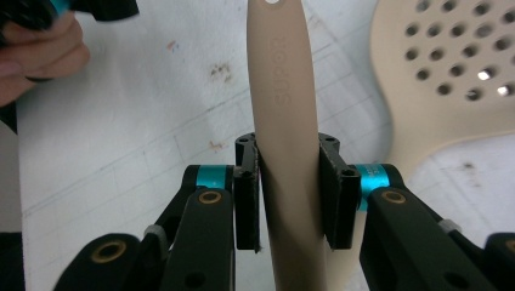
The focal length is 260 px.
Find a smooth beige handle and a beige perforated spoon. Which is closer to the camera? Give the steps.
Smooth beige handle: pixel (277, 40), depth ≈ 8.1 cm
Beige perforated spoon: pixel (442, 41), depth ≈ 13.7 cm
Depths: 8.1 < 13.7
Closer: smooth beige handle
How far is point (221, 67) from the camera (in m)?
0.189
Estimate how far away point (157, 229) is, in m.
0.063
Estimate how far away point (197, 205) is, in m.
0.064
